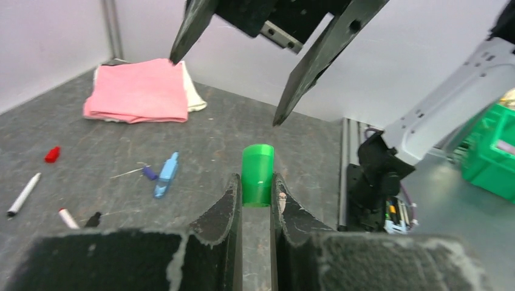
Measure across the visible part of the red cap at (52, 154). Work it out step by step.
True size ~ 3.3 cm
Edge pixels: (47, 162), (58, 147)
Size in the image = sqrt((58 - 47)**2 + (162 - 147)**2) = 19 px
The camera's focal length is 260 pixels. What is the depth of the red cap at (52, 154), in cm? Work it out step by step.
Depth = focal length * true size / size in the image = 260 * 3.3 / 19 = 45.2 cm
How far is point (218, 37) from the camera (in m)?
0.715
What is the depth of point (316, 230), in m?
0.073
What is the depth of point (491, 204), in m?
0.595
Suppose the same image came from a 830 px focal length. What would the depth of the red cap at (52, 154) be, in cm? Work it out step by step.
Depth = focal length * true size / size in the image = 830 * 3.3 / 19 = 144.2 cm
